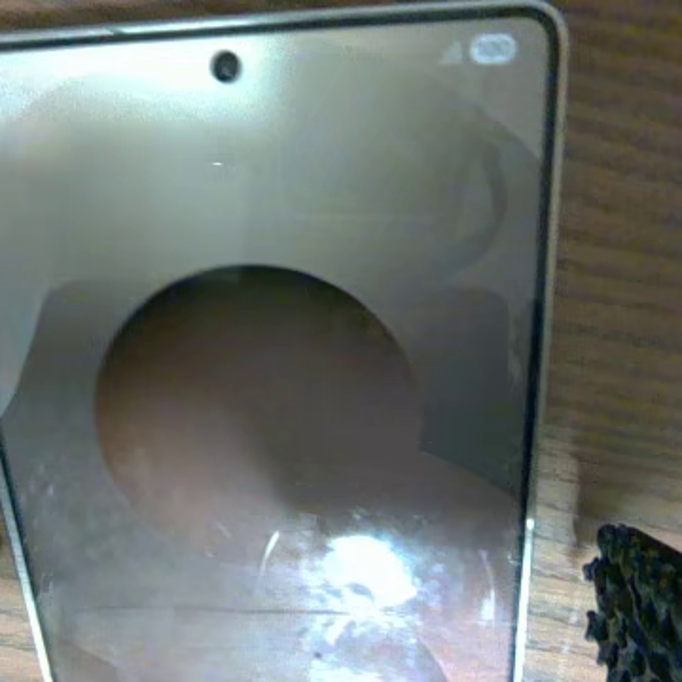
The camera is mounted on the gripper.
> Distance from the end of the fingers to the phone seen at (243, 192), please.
About 5.6 centimetres
